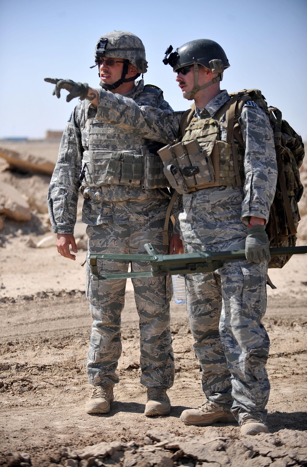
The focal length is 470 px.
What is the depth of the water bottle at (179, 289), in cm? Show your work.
Edge pixels: (177, 274), (180, 304)
Real size: about 28.5 cm
Size in the image = sqrt((180 - 177)^2 + (304 - 274)^2) = 30 px
Depth = focal length * real size / size in the image = 470 * 28.5 / 30 = 446.5 cm
